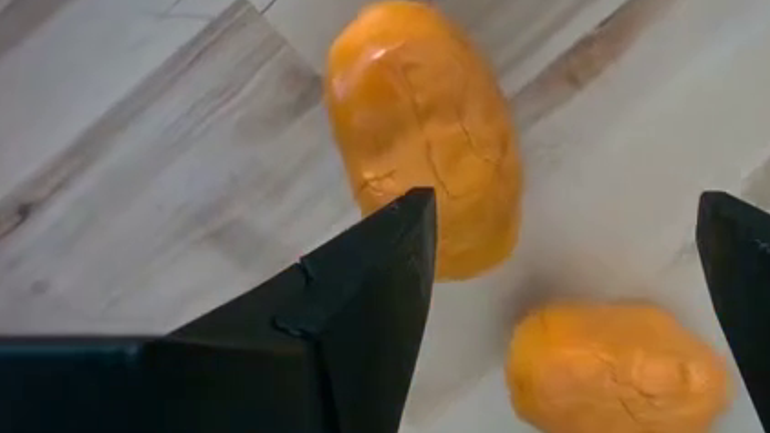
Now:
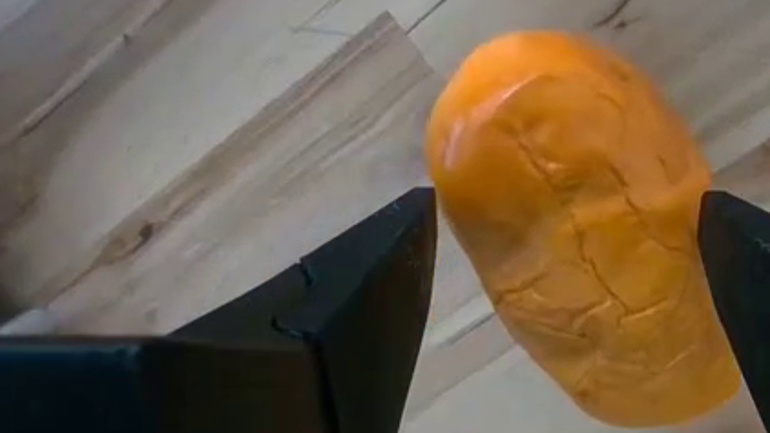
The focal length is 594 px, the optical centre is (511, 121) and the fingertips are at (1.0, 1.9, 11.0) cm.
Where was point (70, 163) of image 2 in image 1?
out of view
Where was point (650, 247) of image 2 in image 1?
[471, 158]
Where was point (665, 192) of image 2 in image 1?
[485, 120]
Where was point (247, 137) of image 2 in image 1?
[122, 113]
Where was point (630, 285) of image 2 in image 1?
[459, 177]
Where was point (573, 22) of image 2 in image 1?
out of view
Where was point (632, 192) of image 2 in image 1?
[465, 120]
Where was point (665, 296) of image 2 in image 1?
[475, 190]
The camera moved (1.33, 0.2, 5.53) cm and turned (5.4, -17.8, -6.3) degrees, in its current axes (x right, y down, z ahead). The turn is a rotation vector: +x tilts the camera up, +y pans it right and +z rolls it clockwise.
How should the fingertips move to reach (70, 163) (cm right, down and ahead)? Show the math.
Same point in image 1: out of view, so can't triangulate
Depth by eye ≈ 18.5 cm
Right of the camera ≈ -14.0 cm
Down from the camera ≈ 1.3 cm
Offset = (right, down, depth) - fingertips = (-14.0, 1.3, 18.5) - (1.0, 1.9, 11.0) = (-15.0, -0.6, 7.5) cm
Would closing now pinch that exact spot? no
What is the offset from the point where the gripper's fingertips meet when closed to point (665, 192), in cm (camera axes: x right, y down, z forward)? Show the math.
Same point in image 1: (485, 120)
Lens distortion: small, but the point shifts too little to triangulate reliably
Depth by eye ≈ 11.7 cm
Right of the camera = (x - centre x) × depth / focal length = (665 - 511) × 11.7 / 594 = 3.0 cm
Down from the camera = (y - centre y) × depth / focal length = (192 - 121) × 11.7 / 594 = 1.4 cm
Offset = (right, down, depth) - fingertips = (3.0, 1.4, 11.7) - (1.0, 1.9, 11.0) = (2.0, -0.5, 0.7) cm
Would closing now pinch that exact spot? maybe
